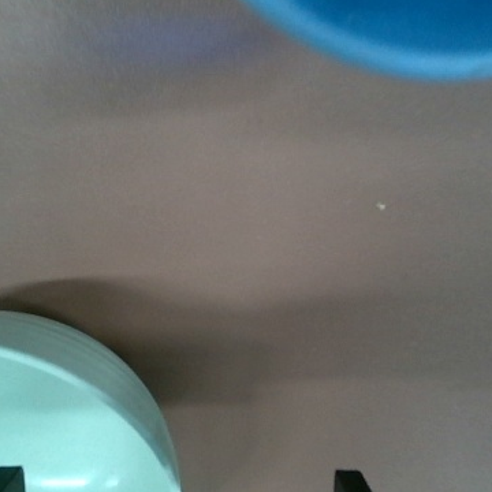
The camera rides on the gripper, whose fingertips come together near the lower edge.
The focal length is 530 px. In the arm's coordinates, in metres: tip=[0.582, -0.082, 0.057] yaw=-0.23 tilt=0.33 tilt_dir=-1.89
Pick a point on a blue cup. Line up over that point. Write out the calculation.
Blue cup: at (436, 12)
Spot straight below the gripper: (196, 367)
Gap right in the picture ~ 0.058 m
Gap up in the picture ~ 0.129 m
Picture right, in the arm's axes = (cos(yaw), sin(yaw)) = (cos(-0.23), sin(-0.23)) = (0.974, -0.228)
Picture up, in the arm's axes = (-sin(yaw), cos(yaw)) = (0.228, 0.974)
Move = gap right * picture right + gap up * picture up = 0.058 * (0.974, -0.228) + 0.129 * (0.228, 0.974) = (0.086, 0.112) m
Target = tip + move = (0.582, -0.082) + (0.086, 0.112) = (0.668, 0.030) m
Length of the move = sqrt(0.086**2 + 0.112**2) = 0.141 m
Lined up before the move (within 0.02 m)? 0.141 >= 0.02, so no
